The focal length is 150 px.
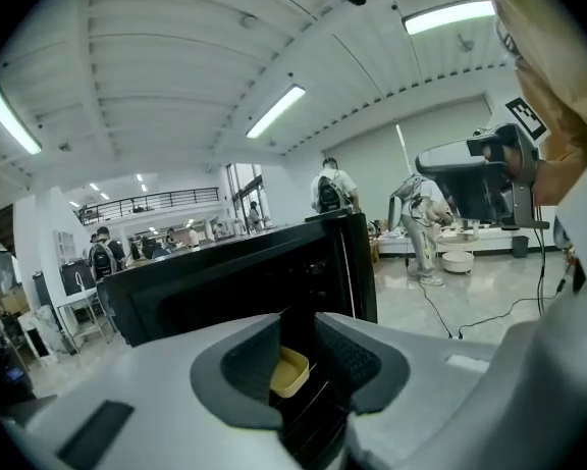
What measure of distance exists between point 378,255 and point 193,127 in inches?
160.54

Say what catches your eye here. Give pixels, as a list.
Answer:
- container (290,371)

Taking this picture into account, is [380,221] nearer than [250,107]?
No

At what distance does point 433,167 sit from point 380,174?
3.314 m

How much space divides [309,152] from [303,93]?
2.075m

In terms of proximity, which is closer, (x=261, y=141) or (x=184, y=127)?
(x=184, y=127)

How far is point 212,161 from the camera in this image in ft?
9.443

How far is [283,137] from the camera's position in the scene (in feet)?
10.089

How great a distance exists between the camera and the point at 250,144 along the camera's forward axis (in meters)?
3.067

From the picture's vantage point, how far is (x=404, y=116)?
203.1 cm

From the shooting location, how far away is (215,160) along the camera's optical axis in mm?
2884

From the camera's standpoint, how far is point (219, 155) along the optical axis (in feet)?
9.504

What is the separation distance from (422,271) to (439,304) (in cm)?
62.4

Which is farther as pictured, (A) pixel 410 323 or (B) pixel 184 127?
(B) pixel 184 127

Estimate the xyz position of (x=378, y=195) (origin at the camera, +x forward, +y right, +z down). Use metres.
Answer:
(2.927, 1.769, -0.837)

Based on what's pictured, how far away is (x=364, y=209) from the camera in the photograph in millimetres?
3238

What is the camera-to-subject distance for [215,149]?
2.676m

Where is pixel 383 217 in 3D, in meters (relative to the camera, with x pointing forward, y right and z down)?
(3.000, 1.918, -0.373)
